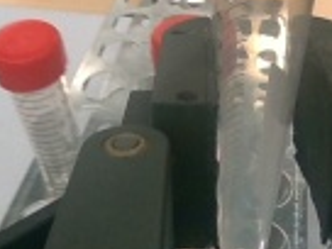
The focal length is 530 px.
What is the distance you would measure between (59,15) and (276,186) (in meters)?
0.327

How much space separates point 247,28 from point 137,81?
0.533 feet

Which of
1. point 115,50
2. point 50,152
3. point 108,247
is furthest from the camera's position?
point 115,50

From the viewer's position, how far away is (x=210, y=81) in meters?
0.080

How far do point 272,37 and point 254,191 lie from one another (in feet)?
0.137

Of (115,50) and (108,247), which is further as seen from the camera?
(115,50)

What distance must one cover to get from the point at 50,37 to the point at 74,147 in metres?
0.043

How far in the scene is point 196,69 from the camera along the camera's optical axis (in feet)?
0.272

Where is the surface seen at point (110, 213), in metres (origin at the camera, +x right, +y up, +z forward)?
(-0.006, -0.010, 0.062)

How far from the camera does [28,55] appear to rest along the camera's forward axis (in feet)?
0.492

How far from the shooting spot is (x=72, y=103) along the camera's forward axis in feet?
0.749

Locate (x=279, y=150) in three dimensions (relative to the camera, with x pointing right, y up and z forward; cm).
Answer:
(2.1, -0.5, 9.7)

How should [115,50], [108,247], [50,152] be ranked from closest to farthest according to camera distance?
1. [108,247]
2. [50,152]
3. [115,50]

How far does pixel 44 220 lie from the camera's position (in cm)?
7.5

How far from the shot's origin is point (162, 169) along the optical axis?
6.8 cm

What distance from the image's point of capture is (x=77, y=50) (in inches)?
14.60

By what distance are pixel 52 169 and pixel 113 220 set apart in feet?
0.426

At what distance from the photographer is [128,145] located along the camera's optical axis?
75 millimetres

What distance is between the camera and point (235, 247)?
131 mm

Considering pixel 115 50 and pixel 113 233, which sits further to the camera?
pixel 115 50

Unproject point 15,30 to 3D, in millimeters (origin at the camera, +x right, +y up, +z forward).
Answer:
(-43, 28, 157)

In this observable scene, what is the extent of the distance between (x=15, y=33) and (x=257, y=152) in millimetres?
90
